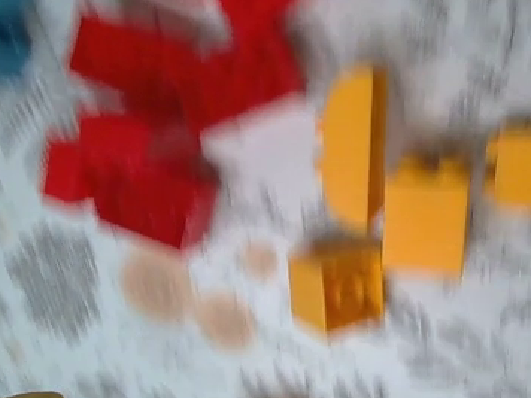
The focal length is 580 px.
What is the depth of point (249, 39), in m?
0.239
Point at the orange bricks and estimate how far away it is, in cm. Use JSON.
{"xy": [425, 201], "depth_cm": 22.3}
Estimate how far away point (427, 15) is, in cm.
24.1
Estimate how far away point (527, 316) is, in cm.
25.3
